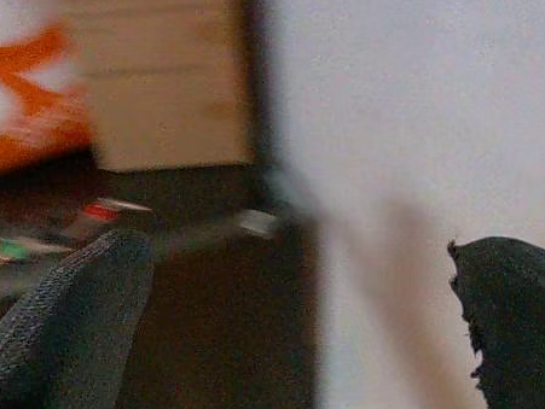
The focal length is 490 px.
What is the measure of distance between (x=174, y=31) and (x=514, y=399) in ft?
1.540

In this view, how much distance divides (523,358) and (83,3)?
49.3 centimetres

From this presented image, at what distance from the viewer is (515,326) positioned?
0.271 feet

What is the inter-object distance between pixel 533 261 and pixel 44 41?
550mm

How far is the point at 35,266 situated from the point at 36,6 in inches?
10.45

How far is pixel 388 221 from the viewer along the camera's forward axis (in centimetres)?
37.7

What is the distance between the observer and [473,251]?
0.322 ft

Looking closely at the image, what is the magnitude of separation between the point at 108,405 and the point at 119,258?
0.024 m

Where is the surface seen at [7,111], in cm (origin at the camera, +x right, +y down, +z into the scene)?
(-29.1, -10.2, 53.4)

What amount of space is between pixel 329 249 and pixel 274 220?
72mm

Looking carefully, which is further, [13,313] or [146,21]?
[146,21]

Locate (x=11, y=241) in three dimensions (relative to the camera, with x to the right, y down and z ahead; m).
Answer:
(-0.258, 0.037, 0.481)

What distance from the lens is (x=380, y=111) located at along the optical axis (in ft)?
1.144

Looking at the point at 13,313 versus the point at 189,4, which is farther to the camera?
the point at 189,4

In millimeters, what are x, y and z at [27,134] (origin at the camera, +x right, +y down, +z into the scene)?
(-280, -80, 556)

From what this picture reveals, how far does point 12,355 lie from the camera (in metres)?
0.061

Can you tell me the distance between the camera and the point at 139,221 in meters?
0.493

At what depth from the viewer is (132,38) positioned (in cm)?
48.4

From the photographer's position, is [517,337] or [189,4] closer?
[517,337]

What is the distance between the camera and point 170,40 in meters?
0.488

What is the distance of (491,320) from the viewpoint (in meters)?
0.090
